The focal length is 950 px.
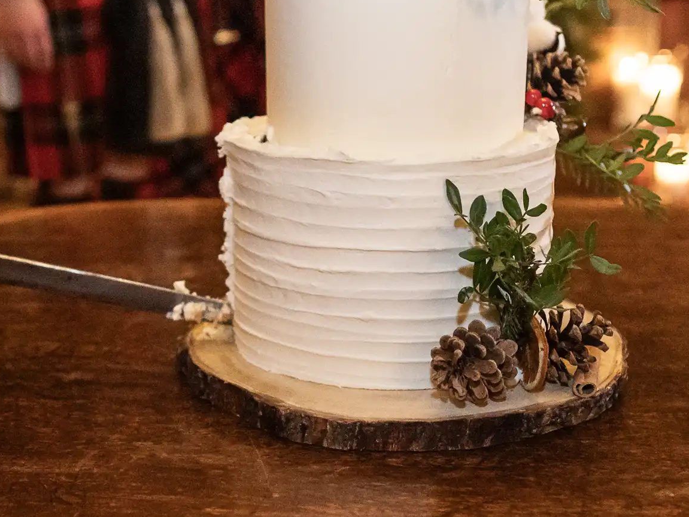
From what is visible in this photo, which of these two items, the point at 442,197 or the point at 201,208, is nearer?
the point at 442,197

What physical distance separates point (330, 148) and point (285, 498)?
229 millimetres

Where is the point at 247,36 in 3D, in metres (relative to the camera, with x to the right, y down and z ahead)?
(-0.15, -0.35, 1.49)

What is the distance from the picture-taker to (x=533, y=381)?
64cm

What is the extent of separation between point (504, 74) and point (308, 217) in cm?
17

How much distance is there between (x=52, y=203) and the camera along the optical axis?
4.72 feet

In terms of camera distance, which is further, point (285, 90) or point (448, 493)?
point (285, 90)

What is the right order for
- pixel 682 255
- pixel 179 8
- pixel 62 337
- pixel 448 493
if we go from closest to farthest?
pixel 448 493 → pixel 62 337 → pixel 682 255 → pixel 179 8

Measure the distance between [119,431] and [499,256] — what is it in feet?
0.90

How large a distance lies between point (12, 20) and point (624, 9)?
1.55 metres

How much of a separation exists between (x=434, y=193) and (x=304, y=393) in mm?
162

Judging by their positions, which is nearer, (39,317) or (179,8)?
(39,317)

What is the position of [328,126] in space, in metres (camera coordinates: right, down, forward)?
(-0.01, -0.09, 0.65)

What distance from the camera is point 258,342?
70 cm

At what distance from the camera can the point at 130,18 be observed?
4.28 ft

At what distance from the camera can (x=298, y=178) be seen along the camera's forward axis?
637 mm

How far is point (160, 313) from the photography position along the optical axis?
77 centimetres

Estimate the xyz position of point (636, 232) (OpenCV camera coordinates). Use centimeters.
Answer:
(32, -3, 106)

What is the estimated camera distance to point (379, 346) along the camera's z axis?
25.8 inches

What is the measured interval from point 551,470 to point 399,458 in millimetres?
93

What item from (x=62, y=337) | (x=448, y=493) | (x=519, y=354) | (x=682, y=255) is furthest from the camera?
(x=682, y=255)

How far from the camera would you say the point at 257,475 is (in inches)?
22.8

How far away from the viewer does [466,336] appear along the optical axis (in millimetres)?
622
